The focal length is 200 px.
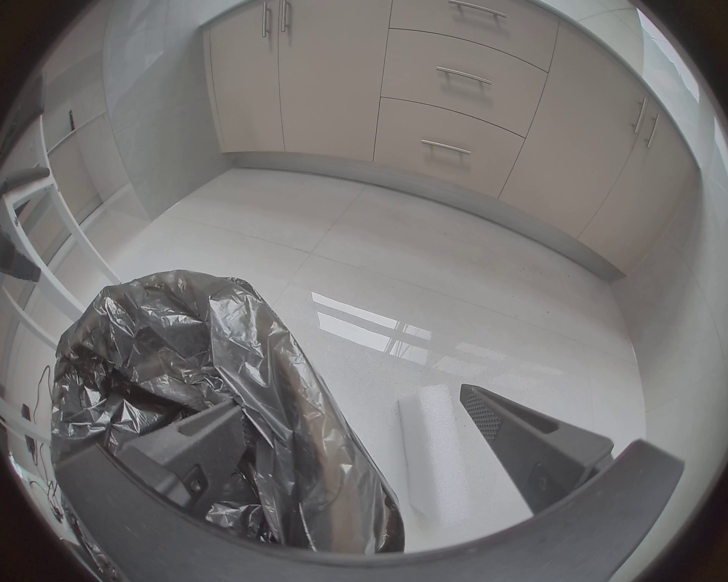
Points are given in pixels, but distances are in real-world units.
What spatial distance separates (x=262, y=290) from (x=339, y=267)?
0.18 metres

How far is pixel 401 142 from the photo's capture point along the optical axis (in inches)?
20.94

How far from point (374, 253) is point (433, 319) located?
8.48 inches

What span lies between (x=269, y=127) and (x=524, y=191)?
96.7cm

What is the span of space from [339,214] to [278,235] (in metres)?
0.20

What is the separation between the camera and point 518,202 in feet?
1.73

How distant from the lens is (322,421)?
0.205ft

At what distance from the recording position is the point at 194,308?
7.6cm

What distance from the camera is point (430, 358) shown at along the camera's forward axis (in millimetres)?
333

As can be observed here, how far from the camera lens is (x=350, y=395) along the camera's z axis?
0.29 meters

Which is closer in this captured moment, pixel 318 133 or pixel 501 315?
pixel 501 315

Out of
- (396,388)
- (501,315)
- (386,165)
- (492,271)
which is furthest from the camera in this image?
(386,165)

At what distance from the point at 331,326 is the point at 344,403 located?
136 millimetres

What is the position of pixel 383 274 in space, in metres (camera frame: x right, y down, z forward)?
(0.043, -0.038, 0.445)

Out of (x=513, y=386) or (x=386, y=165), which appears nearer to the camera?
(x=513, y=386)

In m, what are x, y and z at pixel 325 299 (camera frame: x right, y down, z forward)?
(-0.077, 0.017, 0.390)

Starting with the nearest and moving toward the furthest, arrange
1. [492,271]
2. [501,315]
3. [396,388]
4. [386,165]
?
1. [396,388]
2. [501,315]
3. [492,271]
4. [386,165]

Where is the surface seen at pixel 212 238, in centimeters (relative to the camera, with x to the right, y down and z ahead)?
(-45.0, -15.6, 48.1)

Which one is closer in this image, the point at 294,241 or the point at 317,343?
the point at 317,343

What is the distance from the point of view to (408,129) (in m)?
0.49

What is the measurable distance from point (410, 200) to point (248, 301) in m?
0.72

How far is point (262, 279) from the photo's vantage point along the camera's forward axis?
1.330 feet

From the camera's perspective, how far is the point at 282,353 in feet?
0.23
